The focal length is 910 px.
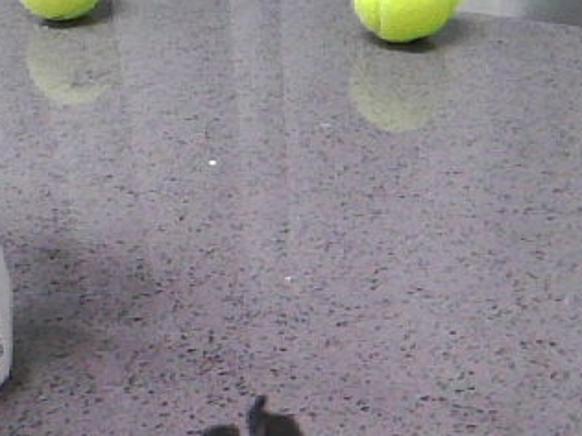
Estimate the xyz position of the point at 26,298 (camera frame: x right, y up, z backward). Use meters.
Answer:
(-0.113, -0.034, -0.383)

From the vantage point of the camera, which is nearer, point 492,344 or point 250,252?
point 492,344

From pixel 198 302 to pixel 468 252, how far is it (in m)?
0.123

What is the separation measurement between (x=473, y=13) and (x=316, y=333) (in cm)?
37.2

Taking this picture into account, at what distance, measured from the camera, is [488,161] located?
1.574 feet

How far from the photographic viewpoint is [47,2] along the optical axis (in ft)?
2.075

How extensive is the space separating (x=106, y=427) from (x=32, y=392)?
0.036 meters

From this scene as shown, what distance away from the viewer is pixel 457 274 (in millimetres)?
397

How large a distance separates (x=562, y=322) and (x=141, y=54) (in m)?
0.350

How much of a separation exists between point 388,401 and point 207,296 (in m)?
0.094

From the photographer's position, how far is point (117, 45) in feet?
2.036

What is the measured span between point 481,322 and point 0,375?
7.40 inches

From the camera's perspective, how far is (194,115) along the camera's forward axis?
53.0cm

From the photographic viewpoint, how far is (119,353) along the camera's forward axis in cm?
35.3

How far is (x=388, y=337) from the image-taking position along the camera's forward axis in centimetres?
36.2

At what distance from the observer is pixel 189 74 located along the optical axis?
1.897 ft

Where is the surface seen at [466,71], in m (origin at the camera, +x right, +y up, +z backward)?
(0.109, 0.091, -0.577)

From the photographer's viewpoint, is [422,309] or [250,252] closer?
[422,309]

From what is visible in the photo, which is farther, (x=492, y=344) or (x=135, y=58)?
(x=135, y=58)

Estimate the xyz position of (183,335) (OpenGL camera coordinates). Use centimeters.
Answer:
(-4.3, -4.7, -36.3)

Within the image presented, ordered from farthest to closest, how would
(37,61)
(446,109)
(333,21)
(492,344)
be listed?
(333,21) → (37,61) → (446,109) → (492,344)

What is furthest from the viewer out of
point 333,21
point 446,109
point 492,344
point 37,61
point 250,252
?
point 333,21

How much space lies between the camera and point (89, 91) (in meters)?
0.558
